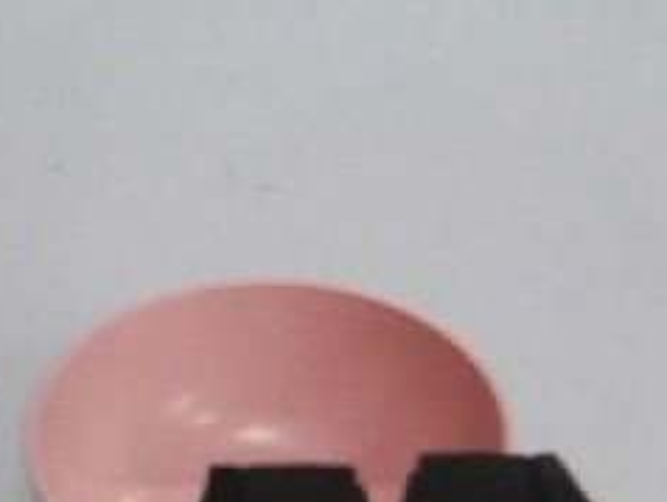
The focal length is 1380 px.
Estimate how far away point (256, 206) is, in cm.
59.1
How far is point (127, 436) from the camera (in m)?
0.413
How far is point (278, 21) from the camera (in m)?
0.758
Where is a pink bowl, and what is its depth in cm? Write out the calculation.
Location: (234, 374)
Edge pixels: (38, 484), (480, 371)
Size in the image = √((480 − 38)² + (484 − 371)²) = 456 px
Physical size ≈ 13.0 cm
Distance from the camera = focal length × physical size ÷ size in the image = 1380 × 13.0 ÷ 456 = 39.3 cm
